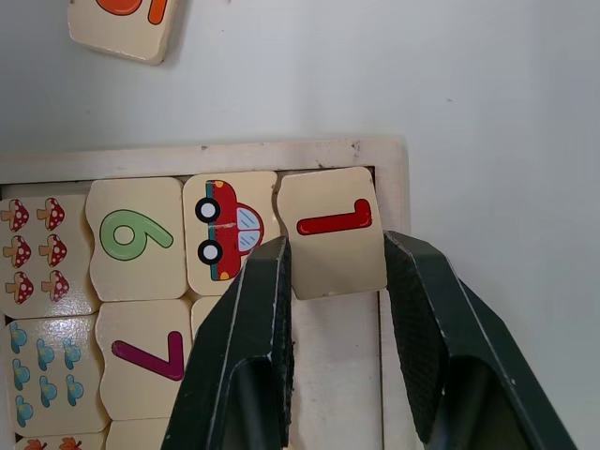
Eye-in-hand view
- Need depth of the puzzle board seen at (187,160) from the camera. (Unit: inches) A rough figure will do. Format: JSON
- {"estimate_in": 4}
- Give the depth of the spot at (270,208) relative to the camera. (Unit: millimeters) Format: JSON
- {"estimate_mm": 109}
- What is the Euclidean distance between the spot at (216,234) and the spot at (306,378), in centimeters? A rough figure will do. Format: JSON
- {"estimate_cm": 5}
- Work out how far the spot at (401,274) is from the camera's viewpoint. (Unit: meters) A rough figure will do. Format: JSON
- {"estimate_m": 0.09}
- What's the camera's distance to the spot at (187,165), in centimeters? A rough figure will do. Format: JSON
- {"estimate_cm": 11}
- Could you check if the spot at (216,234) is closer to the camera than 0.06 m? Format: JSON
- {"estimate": false}
